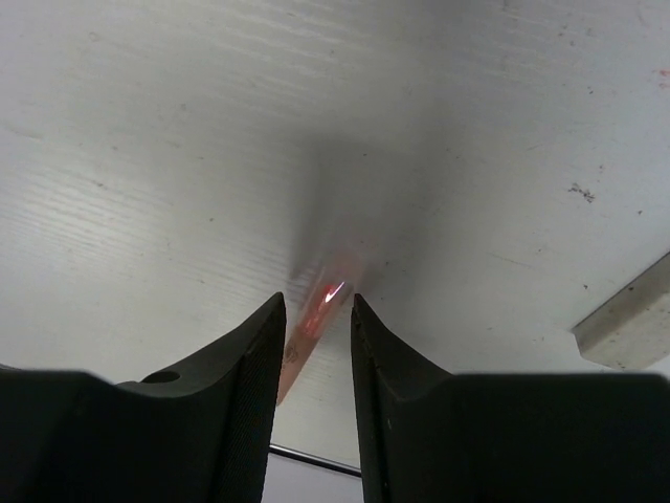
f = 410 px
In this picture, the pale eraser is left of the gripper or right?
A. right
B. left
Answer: A
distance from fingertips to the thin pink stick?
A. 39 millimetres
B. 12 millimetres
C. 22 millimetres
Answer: A
